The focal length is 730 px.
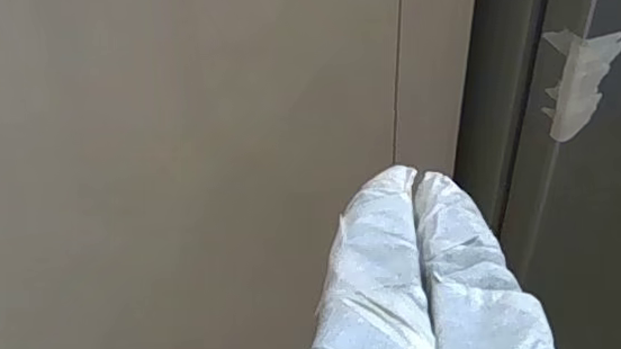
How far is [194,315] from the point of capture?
666 mm

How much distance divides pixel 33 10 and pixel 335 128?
253 mm

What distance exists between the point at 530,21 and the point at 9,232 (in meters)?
0.420

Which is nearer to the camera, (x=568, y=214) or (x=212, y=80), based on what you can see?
(x=212, y=80)

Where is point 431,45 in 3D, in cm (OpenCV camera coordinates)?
(9.8, -10.3, 59.9)

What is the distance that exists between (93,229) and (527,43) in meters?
0.368

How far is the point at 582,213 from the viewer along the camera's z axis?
70.4 centimetres

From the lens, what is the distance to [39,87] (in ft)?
1.525

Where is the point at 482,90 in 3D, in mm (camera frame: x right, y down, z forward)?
(156, -75, 668)

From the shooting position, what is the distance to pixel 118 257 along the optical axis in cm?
58.0

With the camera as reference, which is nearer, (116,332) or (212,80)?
(212,80)

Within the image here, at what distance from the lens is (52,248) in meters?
0.545

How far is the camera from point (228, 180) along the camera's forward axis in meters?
0.584

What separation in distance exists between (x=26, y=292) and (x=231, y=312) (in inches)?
7.64

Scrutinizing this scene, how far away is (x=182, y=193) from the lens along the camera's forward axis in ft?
1.870

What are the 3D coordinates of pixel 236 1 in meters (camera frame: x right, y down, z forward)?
(-0.047, -0.111, 0.492)

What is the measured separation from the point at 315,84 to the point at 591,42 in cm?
20.7

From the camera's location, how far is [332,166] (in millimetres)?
630

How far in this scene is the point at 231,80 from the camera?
0.527 metres

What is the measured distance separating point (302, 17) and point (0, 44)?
0.639ft
